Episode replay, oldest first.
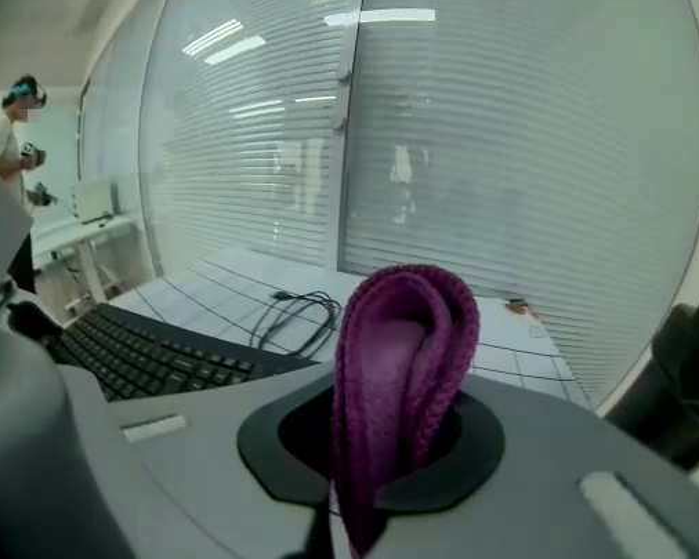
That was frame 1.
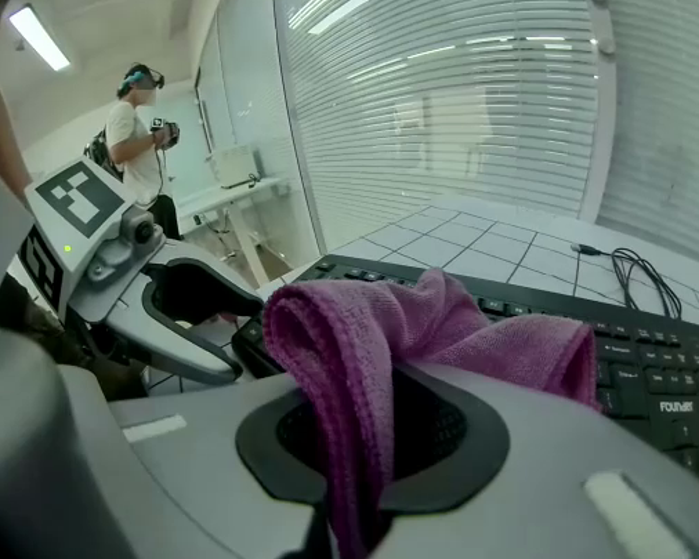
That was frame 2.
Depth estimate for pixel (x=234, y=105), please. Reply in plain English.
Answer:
The camera is 123.0 centimeters from pixel (x=234, y=105).
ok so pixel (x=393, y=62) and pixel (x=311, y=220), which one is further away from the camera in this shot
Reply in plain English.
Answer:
The more distant is pixel (x=311, y=220).
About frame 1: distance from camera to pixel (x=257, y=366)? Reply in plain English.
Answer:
It's roughly 21.6 centimeters from the lens.
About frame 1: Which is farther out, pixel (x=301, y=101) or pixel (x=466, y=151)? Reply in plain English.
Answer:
The more distant is pixel (x=301, y=101).
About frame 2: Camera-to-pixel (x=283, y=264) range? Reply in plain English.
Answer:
It's roughly 180.3 centimeters from the lens.
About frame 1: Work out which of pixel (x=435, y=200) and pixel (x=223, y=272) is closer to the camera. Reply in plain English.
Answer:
Pixel (x=435, y=200).
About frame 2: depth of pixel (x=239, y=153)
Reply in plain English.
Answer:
Estimated at 120.2 centimeters.
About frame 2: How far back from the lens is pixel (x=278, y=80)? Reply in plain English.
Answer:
Approximately 70.6 centimeters.
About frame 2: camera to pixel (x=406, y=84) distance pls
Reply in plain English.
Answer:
The camera is 39.0 centimeters from pixel (x=406, y=84).
